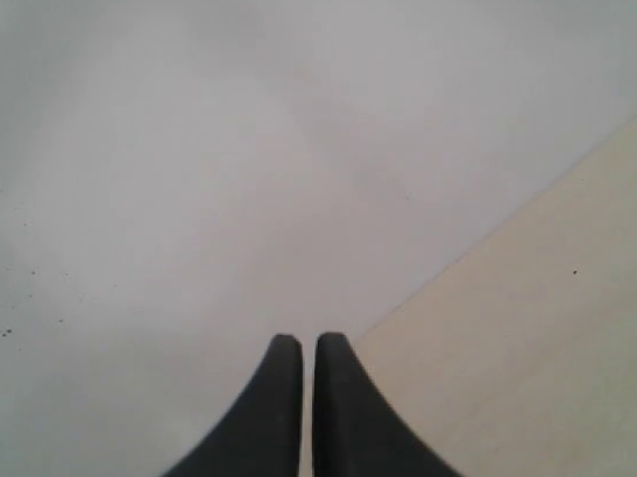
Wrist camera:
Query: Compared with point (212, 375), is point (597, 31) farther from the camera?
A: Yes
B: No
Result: B
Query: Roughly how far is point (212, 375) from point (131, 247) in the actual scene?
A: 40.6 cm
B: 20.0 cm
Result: B
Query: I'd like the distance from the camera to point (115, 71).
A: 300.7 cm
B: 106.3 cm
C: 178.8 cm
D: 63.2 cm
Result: D
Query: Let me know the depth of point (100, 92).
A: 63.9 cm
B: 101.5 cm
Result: A
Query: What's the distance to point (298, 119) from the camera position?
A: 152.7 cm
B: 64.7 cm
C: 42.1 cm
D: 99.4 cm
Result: B
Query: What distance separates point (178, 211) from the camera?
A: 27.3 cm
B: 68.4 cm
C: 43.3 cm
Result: B
